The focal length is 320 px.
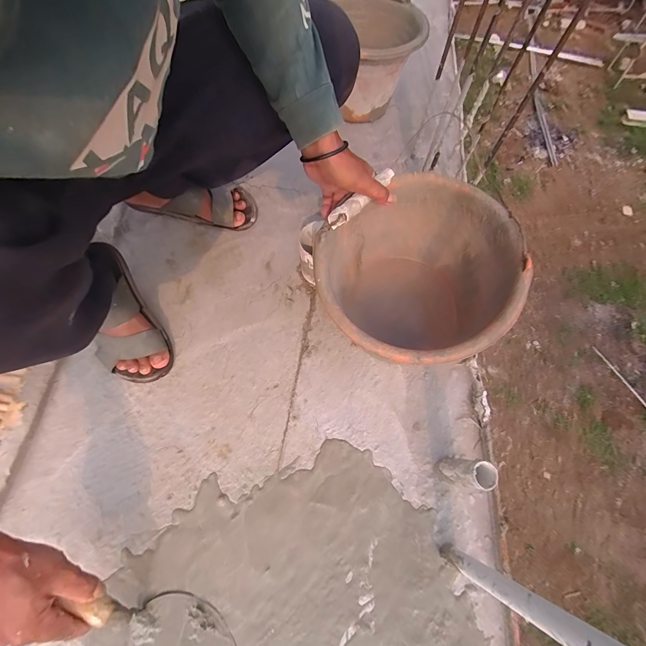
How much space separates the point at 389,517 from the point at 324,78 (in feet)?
1.90

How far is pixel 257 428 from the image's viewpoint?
0.52 m

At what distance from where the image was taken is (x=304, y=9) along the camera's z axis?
344 mm

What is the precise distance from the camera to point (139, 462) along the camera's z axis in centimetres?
49.7

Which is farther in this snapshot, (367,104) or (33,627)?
(367,104)

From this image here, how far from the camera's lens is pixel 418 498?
0.48m

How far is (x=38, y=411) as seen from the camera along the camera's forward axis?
0.51 metres

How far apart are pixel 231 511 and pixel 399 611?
264 mm

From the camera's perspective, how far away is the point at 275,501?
480 mm

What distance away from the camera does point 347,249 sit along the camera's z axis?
513 mm

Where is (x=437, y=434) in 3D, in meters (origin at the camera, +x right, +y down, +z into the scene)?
(0.183, 0.178, 0.514)

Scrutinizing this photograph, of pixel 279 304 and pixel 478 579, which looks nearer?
pixel 478 579

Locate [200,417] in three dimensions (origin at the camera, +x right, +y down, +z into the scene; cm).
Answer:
(-20.1, 15.4, 52.8)

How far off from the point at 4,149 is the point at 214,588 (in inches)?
20.59

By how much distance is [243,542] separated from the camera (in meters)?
0.46

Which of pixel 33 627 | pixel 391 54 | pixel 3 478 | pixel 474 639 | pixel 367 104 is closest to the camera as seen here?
pixel 33 627

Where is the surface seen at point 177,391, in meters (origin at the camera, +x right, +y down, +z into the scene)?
(-0.247, 0.117, 0.545)

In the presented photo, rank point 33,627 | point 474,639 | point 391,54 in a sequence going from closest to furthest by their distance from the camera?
point 33,627
point 474,639
point 391,54

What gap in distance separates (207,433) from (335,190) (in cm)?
43.0

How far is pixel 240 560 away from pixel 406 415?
12.54 inches

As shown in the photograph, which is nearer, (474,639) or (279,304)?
(474,639)

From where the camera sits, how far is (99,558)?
1.473 feet

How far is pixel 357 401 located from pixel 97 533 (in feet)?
1.40
